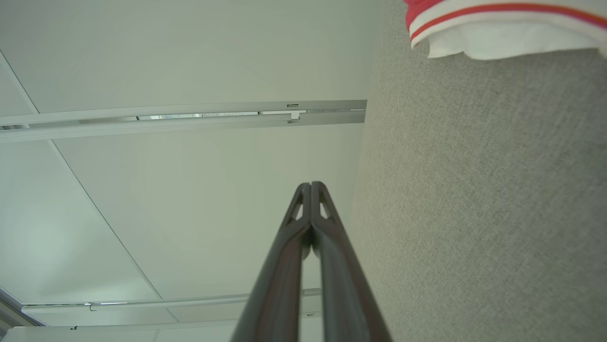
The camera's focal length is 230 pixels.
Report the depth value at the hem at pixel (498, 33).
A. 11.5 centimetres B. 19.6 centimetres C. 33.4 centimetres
A
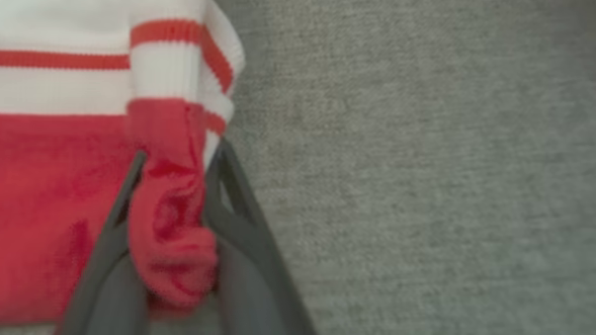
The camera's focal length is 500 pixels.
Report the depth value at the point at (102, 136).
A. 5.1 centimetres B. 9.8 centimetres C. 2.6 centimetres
B
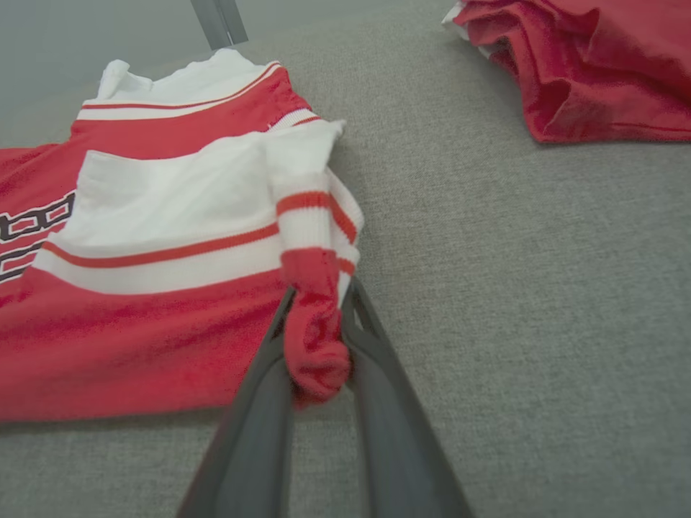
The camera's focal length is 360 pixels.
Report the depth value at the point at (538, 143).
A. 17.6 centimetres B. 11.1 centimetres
A
